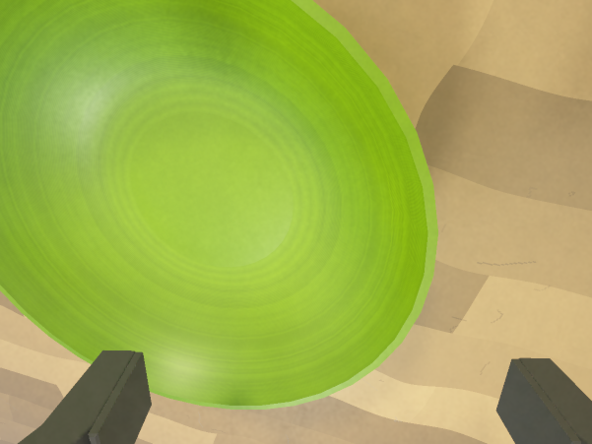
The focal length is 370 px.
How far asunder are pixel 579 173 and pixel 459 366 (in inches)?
4.45

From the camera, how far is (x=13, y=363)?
0.279 metres

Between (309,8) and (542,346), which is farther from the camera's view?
(542,346)

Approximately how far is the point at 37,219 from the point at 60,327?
0.171 feet

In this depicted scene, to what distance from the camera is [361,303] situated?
0.512 ft

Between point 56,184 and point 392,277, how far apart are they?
5.93 inches

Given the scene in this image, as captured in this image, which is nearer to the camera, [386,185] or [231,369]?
[386,185]

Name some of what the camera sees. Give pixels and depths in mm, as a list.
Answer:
- bowl (202,187): 168 mm

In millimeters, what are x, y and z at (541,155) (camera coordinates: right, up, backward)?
(91, 25, -138)

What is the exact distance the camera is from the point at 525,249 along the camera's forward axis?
158mm

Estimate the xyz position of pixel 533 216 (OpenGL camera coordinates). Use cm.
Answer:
(9.6, 0.2, -15.0)

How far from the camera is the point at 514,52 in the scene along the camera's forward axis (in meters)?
0.124

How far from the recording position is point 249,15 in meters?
0.110

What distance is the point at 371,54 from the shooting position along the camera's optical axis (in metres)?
0.132

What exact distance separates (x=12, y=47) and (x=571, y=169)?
0.201 meters

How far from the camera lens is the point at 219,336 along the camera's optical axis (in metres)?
0.193

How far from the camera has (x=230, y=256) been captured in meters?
0.185

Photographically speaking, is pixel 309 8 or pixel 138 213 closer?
pixel 309 8
